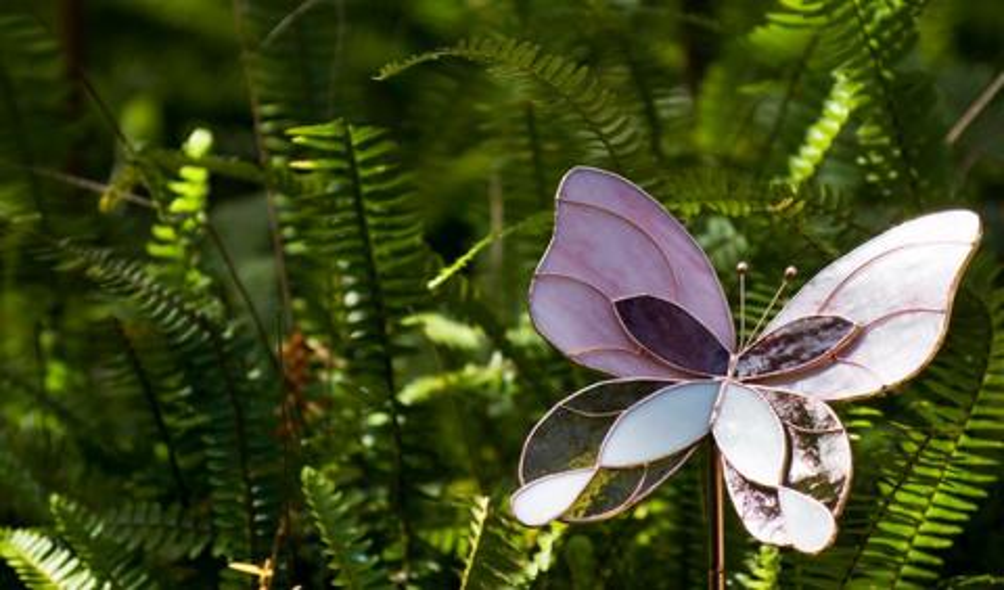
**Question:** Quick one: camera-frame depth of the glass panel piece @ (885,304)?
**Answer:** 0.851 m.

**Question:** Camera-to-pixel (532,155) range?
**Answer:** 1.149 m.

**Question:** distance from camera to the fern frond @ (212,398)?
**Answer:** 1.063 m.

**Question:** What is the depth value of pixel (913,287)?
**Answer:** 0.846 m.

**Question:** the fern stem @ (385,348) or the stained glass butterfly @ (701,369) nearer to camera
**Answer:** The stained glass butterfly.

